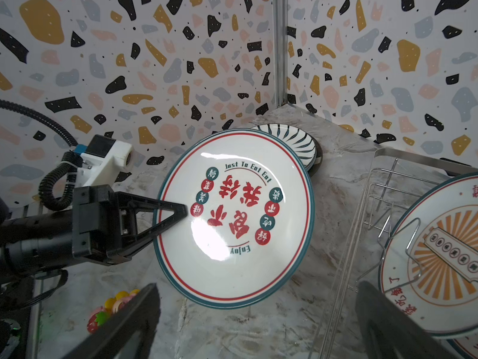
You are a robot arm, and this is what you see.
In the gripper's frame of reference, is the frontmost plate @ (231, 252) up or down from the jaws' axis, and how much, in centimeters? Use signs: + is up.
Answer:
-9.2
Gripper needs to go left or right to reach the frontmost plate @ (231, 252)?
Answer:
left
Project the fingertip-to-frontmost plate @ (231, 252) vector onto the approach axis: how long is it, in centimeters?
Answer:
11.4
